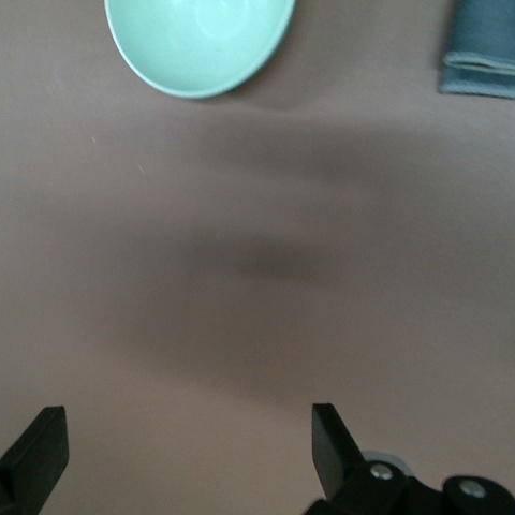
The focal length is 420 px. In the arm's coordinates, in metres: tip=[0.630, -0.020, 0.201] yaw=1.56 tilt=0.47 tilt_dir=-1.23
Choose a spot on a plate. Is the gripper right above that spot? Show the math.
Plate: pixel (195, 48)
Going straight down, the gripper lands at: (308, 271)
Gap right in the image ≈ -0.091 m
Gap up in the image ≈ 0.172 m
Image right, in the arm's axes = (cos(yaw), sin(yaw)) = (cos(1.56), sin(1.56)) = (0.011, 1.000)
Image up, in the arm's axes = (-sin(yaw), cos(yaw)) = (-1.000, 0.011)
Move = gap right × image right + gap up × image up = -0.091 × (0.011, 1.000) + 0.172 × (-1.000, 0.011) = (-0.173, -0.089) m
New position = tip + move = (0.630, -0.020) + (-0.173, -0.089) = (0.457, -0.109) m
Distance to move = √((-0.173)² + (-0.089)²) = 0.195 m
Lined up (within 0.02 m)? 0.195 ≥ 0.02, so no
